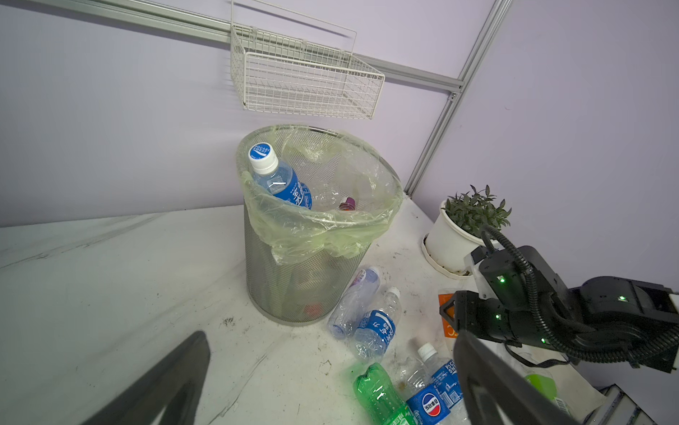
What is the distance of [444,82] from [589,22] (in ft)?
1.012

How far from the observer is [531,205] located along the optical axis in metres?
0.684

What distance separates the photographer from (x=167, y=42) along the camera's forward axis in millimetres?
419

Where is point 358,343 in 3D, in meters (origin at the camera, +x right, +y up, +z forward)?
(0.034, -0.222, 0.449)

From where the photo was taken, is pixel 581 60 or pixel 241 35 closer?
pixel 241 35

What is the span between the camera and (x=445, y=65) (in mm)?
731

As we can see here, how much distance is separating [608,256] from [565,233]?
84 millimetres

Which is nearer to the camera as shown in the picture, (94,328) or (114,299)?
(94,328)

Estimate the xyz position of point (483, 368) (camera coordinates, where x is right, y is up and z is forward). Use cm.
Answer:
(4.6, -4.6, 8.0)

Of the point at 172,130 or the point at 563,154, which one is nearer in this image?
the point at 172,130

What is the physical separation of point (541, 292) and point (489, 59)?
2.296ft

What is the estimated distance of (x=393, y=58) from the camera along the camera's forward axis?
637mm

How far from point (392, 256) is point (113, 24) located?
2.380 feet

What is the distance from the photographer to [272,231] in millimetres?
295

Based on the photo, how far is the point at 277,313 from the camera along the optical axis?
450mm

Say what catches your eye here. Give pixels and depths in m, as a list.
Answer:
- bin (312, 280): 0.377 m

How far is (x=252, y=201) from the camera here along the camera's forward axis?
0.943 ft

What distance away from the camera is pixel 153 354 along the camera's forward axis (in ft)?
1.250
